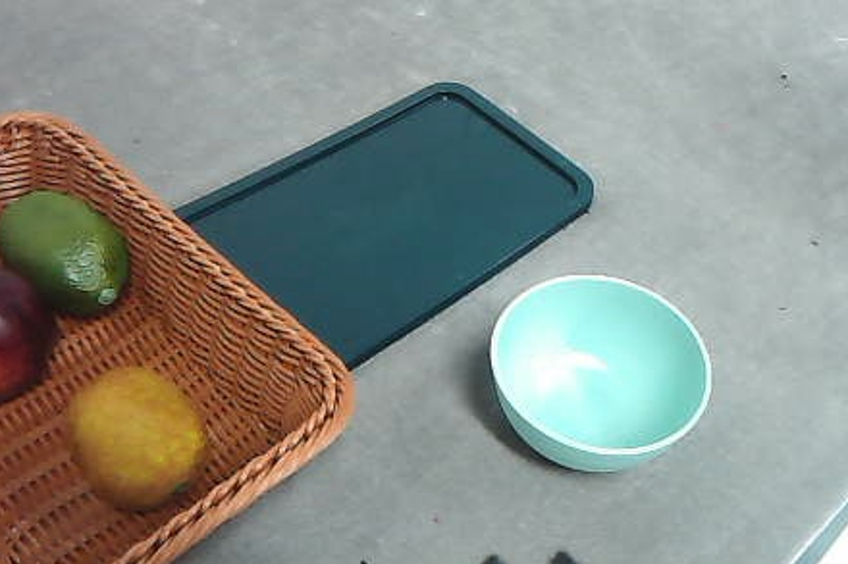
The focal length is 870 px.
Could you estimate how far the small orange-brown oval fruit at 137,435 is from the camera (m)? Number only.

0.402

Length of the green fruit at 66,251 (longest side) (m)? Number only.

0.075

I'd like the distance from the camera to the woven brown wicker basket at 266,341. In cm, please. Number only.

44.4

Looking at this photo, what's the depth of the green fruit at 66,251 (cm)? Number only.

45.3

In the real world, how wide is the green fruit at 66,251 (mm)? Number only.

51

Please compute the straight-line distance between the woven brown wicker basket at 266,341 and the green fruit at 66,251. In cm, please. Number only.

11.6

